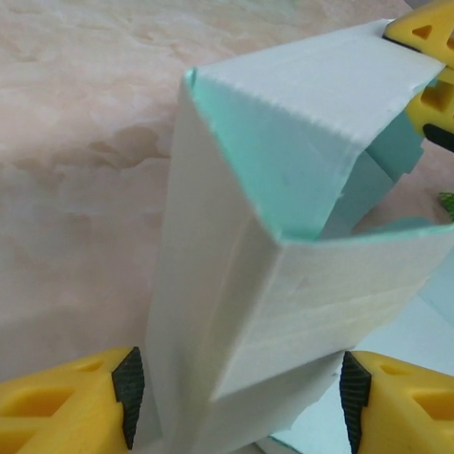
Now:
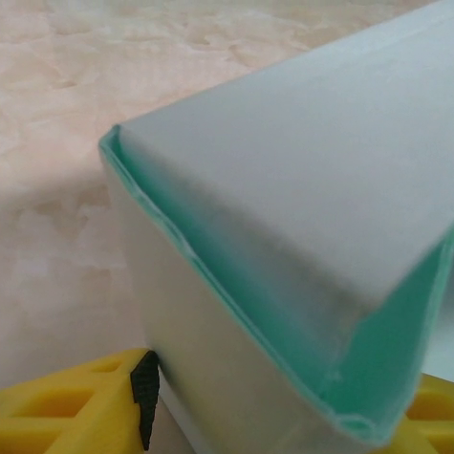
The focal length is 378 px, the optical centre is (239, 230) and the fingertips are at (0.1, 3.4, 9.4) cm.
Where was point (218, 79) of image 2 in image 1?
[164, 70]
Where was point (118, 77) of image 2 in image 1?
[75, 59]
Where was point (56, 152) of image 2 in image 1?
[28, 118]
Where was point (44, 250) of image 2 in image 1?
[29, 198]
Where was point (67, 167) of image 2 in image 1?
[40, 131]
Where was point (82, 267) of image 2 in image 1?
[65, 213]
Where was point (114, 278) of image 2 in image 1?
[94, 223]
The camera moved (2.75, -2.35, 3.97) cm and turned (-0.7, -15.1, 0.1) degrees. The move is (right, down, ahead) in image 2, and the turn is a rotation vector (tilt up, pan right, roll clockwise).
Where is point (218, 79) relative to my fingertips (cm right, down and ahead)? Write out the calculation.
Match in image 1: (164, 70)
Lens distortion: small
With the camera's turn undone = (164, 70) rotated by (0.7, 15.1, -0.1) degrees = (264, 67)
Shift in x = 264 − 218 = 46 px
Pixels from centre = 264 − 239 = 25 px
Depth = (focal length × move right − pixels from centre × move ahead) ÷ shift = (378 × 2.75 − 25 × 3.97) ÷ 46 = (1039.5 − 99.25) ÷ 46 = 940.25 ÷ 46 = 20.4 cm
Right of the camera = (x − centre x) × depth ÷ focal length = (218 − 239) × 20.4 ÷ 378 = -1.1 cm
Down from the camera = (y − centre y) × depth ÷ focal length = (79 − 230) × 20.4 ÷ 378 = -8.1 cm
Offset = (right, down, depth) − fingertips = (-1.1, -8.1, 20.4) − (0.1, 3.4, 9.4) = (-1.2, -11.5, 11.0) cm
Between the fingers? no
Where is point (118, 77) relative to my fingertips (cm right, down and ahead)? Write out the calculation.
Match in image 1: (75, 59)
Lens distortion: small
With the camera's turn undone = (75, 59) rotated by (0.7, 15.1, -0.1) degrees = (183, 66)
Shift in x = 183 − 118 = 65 px
Pixels from centre = 183 − 239 = -56 px
Depth = (focal length × move right − pixels from centre × move ahead) ÷ shift = (378 × 2.75 − (-56) × 3.97) ÷ 65 = (1039.5 − (-222.32)) ÷ 65 = 1261.82 ÷ 65 = 19.4 cm
Right of the camera = (x − centre x) × depth ÷ focal length = (118 − 239) × 19.4 ÷ 378 = -6.2 cm
Down from the camera = (y − centre y) × depth ÷ focal length = (77 − 230) × 19.4 ÷ 378 = -7.9 cm
Offset = (right, down, depth) − fingertips = (-6.2, -7.9, 19.4) − (0.1, 3.4, 9.4) = (-6.3, -11.3, 10.0) cm
Between the fingers? no
